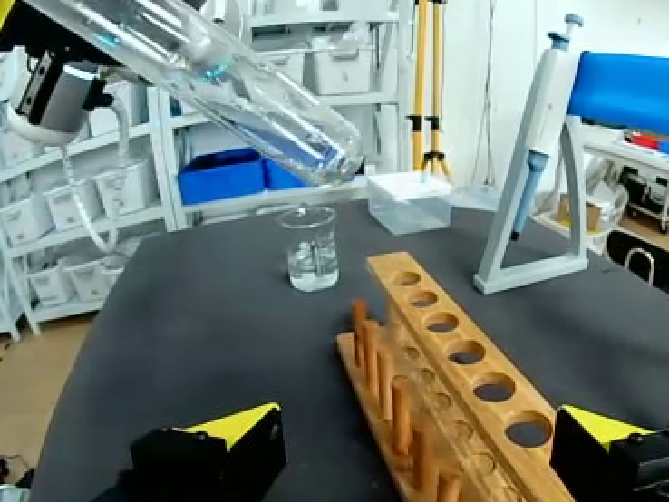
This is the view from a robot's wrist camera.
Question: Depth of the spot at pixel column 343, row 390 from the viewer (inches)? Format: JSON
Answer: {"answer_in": 11.5}

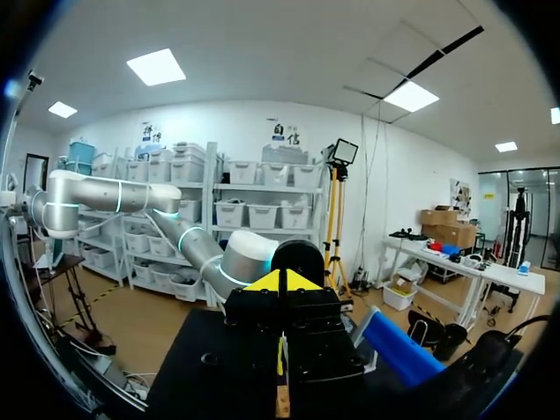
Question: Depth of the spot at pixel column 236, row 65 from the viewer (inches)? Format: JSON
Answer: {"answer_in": 58.6}

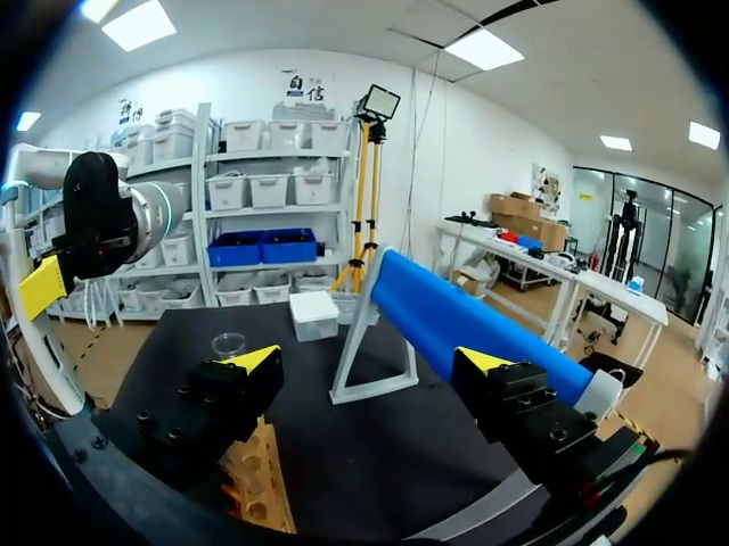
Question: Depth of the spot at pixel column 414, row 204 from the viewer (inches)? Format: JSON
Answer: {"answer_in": 102.4}

